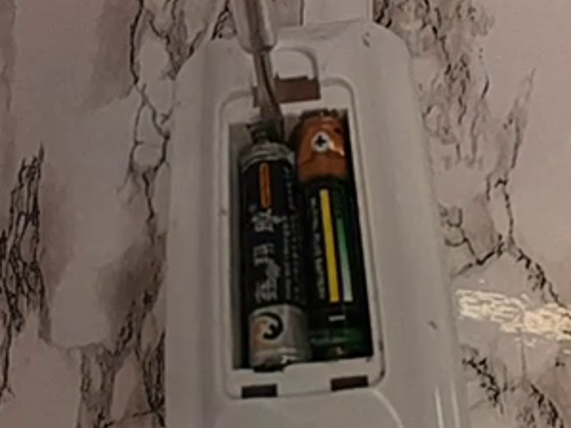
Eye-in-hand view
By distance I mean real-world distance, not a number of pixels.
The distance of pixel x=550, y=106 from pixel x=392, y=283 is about 12.2 centimetres.
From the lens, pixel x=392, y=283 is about 9.7 centimetres away.
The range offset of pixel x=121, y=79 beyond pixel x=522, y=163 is 4.8 centimetres.
